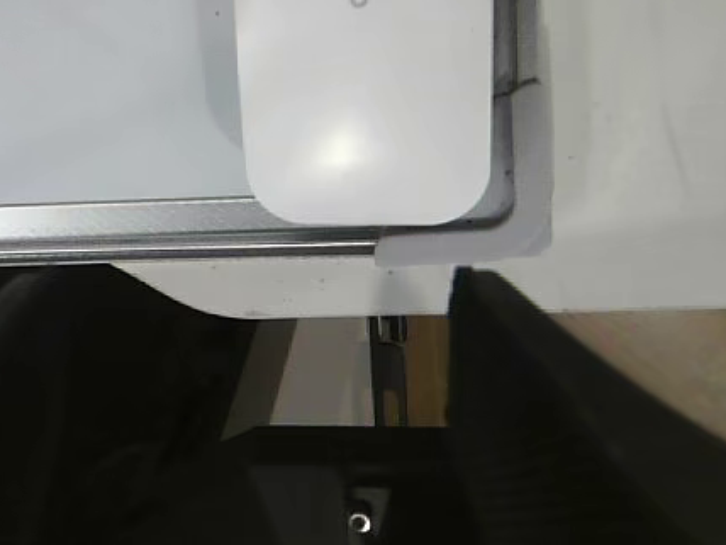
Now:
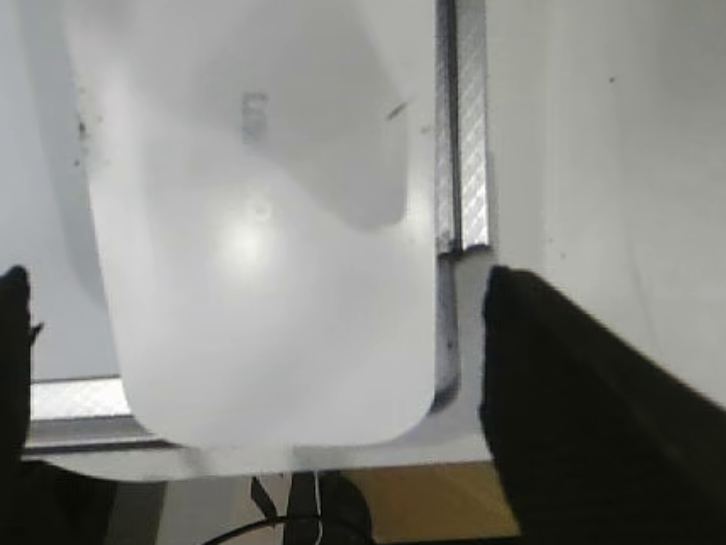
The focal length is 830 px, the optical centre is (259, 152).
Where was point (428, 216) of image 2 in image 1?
[487, 11]
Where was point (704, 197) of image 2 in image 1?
out of view
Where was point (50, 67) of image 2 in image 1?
out of view
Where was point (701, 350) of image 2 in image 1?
out of view
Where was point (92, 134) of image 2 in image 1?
out of view
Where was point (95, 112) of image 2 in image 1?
out of view
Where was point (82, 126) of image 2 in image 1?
out of view
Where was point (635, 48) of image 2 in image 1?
out of view
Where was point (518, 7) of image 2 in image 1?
out of view
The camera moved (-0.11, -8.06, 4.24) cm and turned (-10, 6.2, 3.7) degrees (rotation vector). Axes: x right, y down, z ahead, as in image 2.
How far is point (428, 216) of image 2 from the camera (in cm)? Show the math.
Same point in image 1: (487, 11)
Lens distortion: small
With the camera's turn undone = (487, 11) rotated by (10, -6.2, -3.7) degrees = (387, -151)
Shift in y = -151 − 216 = -367 px
Pixels from centre = -151 − 152 = -303 px
Depth = (focal length × move down − pixels from centre × move ahead) / shift = (830 × (-8.06) − (-303) × 4.24) / (-367) = (-6689.8 − (-1284.72)) / (-367) = -5405.08 / (-367) = 14.7 cm
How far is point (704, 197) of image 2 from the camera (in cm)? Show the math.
Same point in image 1: out of view, so can't triangulate
Depth ≈ 18.6 cm
